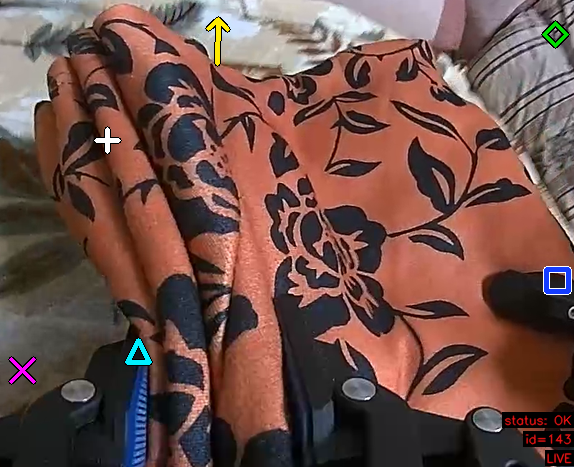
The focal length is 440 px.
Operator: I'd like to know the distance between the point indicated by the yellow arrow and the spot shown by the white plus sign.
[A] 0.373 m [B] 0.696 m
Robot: A
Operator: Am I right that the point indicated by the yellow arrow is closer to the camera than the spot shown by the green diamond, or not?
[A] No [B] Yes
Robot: B
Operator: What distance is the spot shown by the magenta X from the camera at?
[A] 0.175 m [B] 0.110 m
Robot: A
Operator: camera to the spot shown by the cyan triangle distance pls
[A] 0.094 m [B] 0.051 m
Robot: A
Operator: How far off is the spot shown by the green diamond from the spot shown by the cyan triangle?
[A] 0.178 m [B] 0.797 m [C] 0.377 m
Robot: B
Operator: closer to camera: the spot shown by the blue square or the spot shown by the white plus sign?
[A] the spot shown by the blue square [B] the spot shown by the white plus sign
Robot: B
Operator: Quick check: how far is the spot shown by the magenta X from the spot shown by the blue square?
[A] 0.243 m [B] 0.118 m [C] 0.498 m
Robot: A
